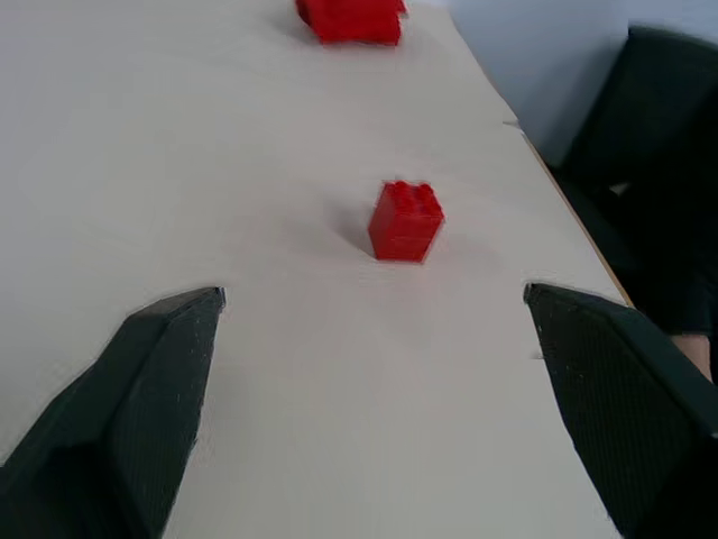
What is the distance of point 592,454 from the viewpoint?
0.075 metres

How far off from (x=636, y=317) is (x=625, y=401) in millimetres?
15

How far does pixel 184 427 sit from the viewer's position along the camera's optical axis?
0.257 feet

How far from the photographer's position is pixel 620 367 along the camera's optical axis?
0.225ft

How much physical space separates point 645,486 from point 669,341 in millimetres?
22

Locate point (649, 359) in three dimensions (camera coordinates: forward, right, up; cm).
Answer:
(6.5, 4.4, -1.4)

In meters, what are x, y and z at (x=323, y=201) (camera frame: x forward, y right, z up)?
(0.275, -0.018, 0.041)

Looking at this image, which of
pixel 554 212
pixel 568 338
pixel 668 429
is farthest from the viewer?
pixel 554 212

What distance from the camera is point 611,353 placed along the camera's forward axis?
0.233 feet

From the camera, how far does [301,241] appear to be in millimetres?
244

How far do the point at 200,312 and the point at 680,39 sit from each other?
1.041 m

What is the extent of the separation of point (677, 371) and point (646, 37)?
982mm

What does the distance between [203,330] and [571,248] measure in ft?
0.909

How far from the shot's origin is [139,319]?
7.4 cm

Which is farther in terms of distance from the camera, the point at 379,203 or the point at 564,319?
the point at 379,203

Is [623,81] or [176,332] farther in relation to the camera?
[623,81]

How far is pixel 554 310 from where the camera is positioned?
8.9 centimetres

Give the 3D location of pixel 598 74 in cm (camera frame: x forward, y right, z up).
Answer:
(89.2, 50.1, 39.3)

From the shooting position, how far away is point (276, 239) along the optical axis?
0.241 metres

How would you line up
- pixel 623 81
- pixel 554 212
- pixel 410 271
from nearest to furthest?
pixel 410 271
pixel 554 212
pixel 623 81

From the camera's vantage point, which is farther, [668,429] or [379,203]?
[379,203]

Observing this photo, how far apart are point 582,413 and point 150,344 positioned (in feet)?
0.243

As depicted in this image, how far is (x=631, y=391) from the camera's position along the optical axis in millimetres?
66
